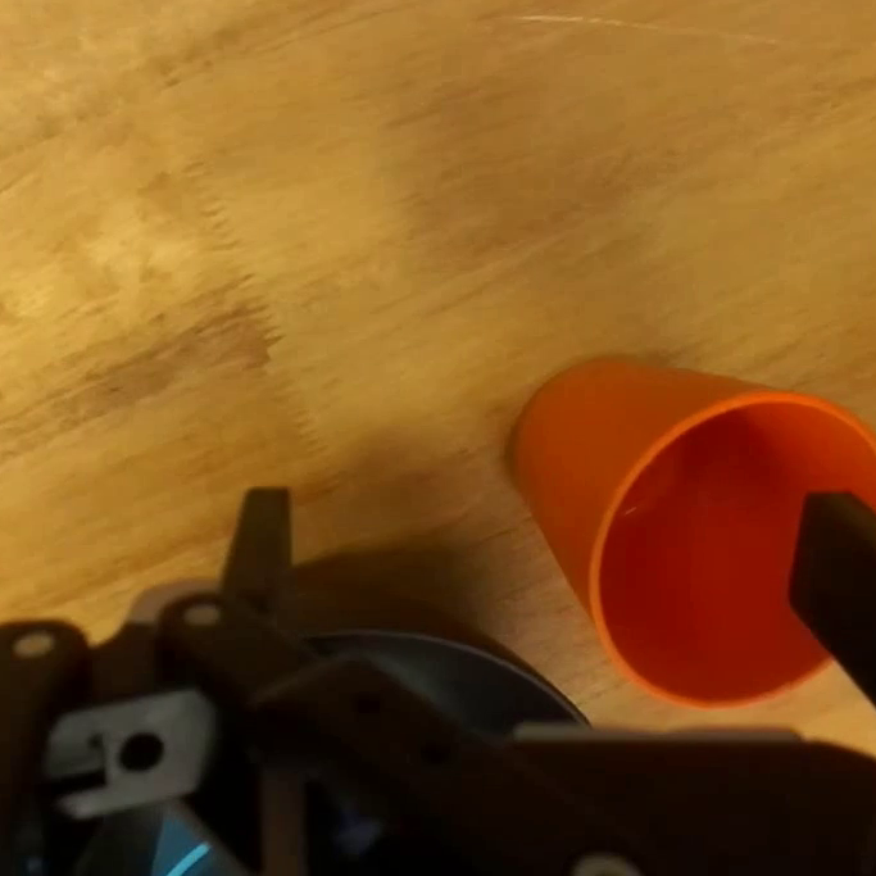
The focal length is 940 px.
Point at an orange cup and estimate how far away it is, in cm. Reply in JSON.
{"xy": [693, 591], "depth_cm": 25.6}
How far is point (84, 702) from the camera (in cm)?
10.5
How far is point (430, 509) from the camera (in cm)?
29.0
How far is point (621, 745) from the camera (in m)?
0.095
